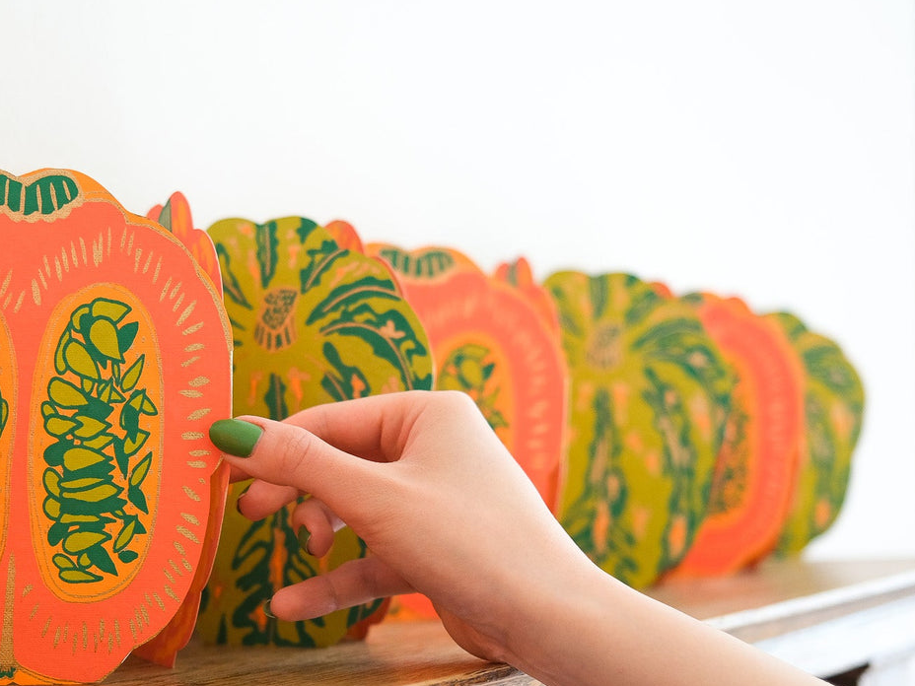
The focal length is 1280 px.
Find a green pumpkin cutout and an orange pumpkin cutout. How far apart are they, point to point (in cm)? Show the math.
Green pumpkin cutout: pixel (288, 372), depth ~ 58.3 cm
Orange pumpkin cutout: pixel (18, 429), depth ~ 49.0 cm
Offset in the image plane ~ 10.2 cm
Depth offset = 58.3 - 49.0 = 9.3 cm
Straight-line distance = sqrt(offset in the image plane**2 + depth offset**2) = sqrt(10.2**2 + 9.3**2) = 13.8 cm
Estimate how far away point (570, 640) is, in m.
0.48
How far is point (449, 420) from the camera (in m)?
0.51
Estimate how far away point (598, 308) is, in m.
0.80
